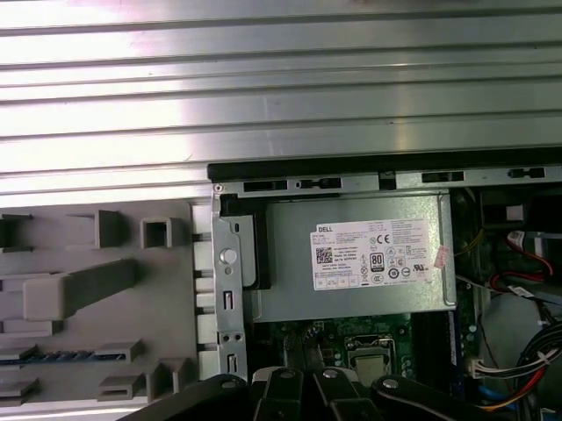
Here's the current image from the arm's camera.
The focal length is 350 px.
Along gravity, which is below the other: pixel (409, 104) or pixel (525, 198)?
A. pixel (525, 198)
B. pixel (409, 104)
B. pixel (409, 104)
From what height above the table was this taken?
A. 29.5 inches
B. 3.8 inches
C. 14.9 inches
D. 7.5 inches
C. 14.9 inches
